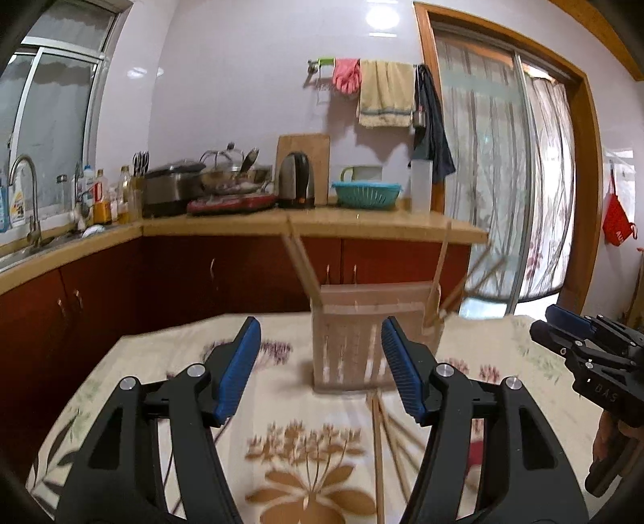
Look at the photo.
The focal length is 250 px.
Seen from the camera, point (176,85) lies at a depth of 1091 millimeters.
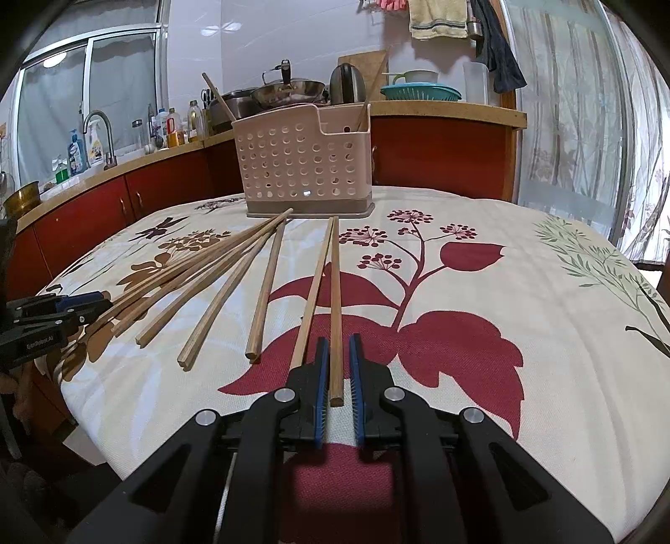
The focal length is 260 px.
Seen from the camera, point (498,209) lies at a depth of 330 millimeters.
